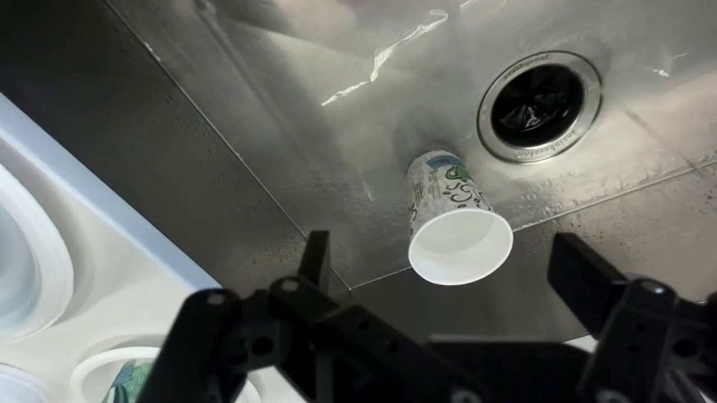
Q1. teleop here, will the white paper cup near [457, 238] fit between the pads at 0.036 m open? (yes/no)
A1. no

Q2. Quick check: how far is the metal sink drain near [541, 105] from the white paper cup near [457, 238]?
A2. 0.159 m

